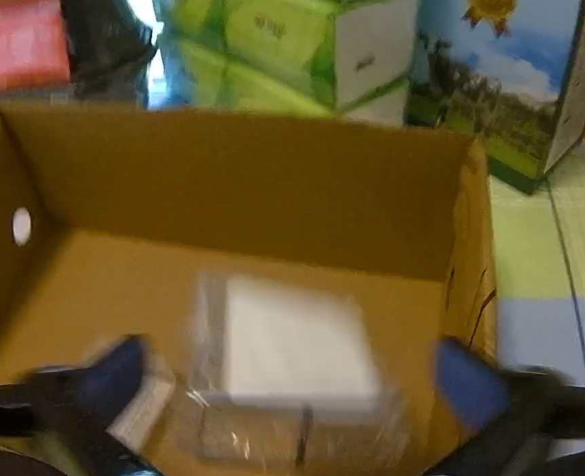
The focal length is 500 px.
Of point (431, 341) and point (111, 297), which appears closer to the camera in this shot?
point (431, 341)

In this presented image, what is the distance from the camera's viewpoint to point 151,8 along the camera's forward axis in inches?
18.71

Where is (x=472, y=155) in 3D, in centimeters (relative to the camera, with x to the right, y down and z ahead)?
(9.6, -4.4, 25.8)

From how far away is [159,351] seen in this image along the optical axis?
33.0 cm

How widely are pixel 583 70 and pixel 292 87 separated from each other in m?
0.241

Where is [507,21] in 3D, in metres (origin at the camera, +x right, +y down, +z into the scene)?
(0.161, -0.161, 0.331)

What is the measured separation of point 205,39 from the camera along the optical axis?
0.431 metres

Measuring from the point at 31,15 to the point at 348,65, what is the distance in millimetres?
286

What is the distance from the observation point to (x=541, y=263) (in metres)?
0.360

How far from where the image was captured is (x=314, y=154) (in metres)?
0.295

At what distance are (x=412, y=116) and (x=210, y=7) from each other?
21.1cm

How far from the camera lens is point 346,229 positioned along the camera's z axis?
33.6 cm

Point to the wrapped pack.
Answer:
(294, 348)

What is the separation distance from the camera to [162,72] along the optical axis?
1.786 ft

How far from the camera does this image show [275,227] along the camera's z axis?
351 mm

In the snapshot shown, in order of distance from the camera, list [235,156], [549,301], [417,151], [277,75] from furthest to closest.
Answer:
[277,75] → [549,301] → [235,156] → [417,151]

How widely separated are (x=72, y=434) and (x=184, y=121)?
253 mm

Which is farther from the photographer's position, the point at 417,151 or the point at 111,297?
the point at 111,297
